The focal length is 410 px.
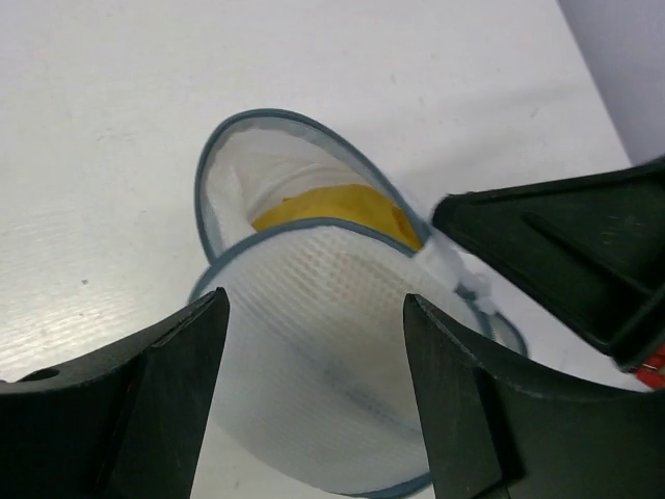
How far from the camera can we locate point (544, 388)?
0.215 feet

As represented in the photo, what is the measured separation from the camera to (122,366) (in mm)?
79

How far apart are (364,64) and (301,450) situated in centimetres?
35.7

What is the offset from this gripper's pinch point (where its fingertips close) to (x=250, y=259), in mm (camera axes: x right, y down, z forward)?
(-27, -15, 16)

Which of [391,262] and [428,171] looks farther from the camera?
[428,171]

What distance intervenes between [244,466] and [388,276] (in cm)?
20.9

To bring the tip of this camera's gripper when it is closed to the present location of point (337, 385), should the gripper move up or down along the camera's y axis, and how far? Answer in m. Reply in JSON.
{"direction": "down", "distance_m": 0.039}

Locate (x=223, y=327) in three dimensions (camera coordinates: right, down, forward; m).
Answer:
(-0.038, 0.027, 0.145)

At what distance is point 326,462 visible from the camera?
0.18m

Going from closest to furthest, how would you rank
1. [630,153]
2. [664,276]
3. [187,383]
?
[187,383], [664,276], [630,153]

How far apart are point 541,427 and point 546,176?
461mm

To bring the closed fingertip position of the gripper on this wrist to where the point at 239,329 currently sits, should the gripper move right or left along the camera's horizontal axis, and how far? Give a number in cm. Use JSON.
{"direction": "left", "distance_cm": 3.2}

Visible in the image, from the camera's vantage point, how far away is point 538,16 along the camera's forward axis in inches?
20.02

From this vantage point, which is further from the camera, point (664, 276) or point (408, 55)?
point (408, 55)

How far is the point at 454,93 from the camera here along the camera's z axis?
0.43 metres

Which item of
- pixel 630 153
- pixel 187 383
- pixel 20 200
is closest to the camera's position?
pixel 187 383

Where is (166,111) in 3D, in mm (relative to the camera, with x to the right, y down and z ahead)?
(-134, -114, 329)

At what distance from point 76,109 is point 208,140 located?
0.10 m

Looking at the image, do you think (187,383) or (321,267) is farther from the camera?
(321,267)

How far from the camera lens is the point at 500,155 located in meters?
0.43

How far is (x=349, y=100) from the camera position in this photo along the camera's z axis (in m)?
0.39

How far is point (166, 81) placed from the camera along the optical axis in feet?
1.10

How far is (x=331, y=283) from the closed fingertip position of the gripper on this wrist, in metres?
0.02

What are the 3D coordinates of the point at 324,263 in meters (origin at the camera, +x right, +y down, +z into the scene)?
(-0.003, 0.005, 0.163)

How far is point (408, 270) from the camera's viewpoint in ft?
0.54

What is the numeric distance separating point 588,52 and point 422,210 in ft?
1.30

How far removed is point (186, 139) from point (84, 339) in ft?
0.55
